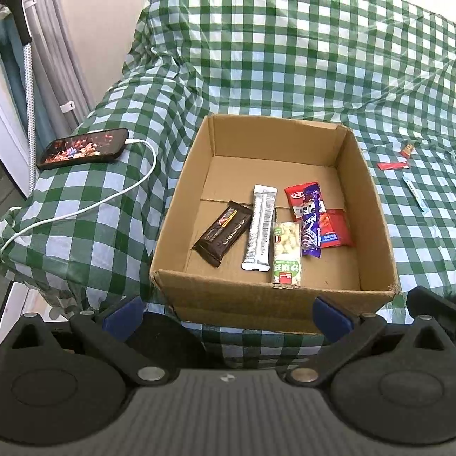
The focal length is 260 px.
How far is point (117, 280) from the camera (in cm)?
30.7
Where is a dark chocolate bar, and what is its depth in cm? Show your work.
Position in the image: (225, 233)
Edge pixels: (212, 223), (236, 241)
Apparent span = √((236 − 212)² + (241 − 223)²) = 30 px
Real span ≈ 4.6 cm
Distance from the camera = focal length × real span ÷ apparent span = 260 × 4.6 ÷ 30 = 39.9 cm
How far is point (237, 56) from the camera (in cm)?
59.2
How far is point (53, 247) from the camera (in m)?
0.256
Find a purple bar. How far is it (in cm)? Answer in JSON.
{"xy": [310, 225], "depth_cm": 37.1}
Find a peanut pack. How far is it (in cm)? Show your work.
Position in the image: (287, 253)
Edge pixels: (273, 253), (300, 253)
Apparent span = 300 − 273 = 27 px
Real span ≈ 3.8 cm
Distance from the camera = focal length × real span ÷ apparent span = 260 × 3.8 ÷ 27 = 36.6 cm
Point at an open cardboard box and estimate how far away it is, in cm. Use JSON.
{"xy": [272, 305], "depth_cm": 28.1}
